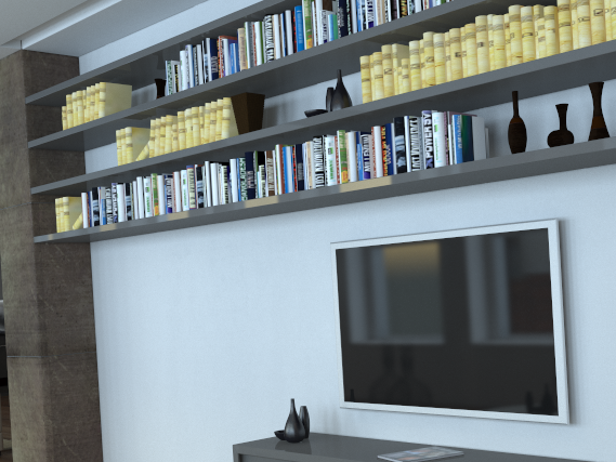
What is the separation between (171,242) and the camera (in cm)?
583

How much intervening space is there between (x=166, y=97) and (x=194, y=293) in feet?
3.90

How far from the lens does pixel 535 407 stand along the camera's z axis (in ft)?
12.4

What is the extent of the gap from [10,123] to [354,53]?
3.14 m

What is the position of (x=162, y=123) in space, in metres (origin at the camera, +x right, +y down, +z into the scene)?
(-0.78, -0.58, 5.28)

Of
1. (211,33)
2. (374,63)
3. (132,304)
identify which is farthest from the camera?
(132,304)

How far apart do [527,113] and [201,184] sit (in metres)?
1.82

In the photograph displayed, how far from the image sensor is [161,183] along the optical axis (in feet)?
17.3

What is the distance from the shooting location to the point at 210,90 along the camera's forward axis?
486 cm

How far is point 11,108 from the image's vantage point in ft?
21.3

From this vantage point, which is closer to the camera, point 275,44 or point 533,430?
point 533,430

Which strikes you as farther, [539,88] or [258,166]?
[258,166]

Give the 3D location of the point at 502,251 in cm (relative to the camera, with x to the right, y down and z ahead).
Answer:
(80, 8, 391)

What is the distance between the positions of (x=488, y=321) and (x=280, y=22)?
170cm

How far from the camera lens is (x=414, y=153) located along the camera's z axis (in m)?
3.88

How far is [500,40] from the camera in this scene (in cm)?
361

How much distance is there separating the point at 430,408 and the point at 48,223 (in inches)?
127

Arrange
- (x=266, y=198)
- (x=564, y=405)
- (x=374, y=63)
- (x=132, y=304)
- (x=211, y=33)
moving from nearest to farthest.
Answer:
(x=564, y=405), (x=374, y=63), (x=266, y=198), (x=211, y=33), (x=132, y=304)

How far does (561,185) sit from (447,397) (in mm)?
1047

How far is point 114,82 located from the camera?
588 centimetres

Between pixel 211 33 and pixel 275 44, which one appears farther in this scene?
pixel 211 33

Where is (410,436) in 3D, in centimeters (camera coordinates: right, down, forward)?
(47, 95, 437)

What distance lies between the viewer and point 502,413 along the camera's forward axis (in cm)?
390
